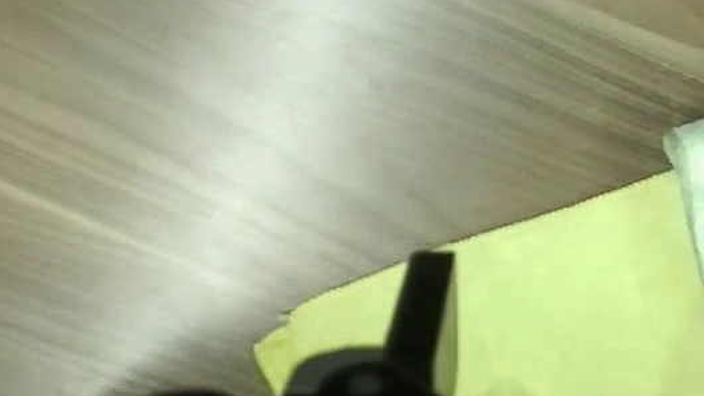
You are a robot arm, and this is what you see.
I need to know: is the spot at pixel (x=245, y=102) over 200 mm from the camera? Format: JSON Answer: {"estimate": true}
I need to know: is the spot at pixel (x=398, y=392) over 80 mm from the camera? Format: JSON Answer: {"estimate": true}
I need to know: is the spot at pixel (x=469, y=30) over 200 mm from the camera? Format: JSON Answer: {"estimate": true}
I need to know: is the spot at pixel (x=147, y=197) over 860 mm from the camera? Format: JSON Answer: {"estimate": false}
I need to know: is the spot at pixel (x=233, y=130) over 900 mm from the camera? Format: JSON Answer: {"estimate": false}
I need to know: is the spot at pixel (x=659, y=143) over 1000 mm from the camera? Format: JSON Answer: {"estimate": false}
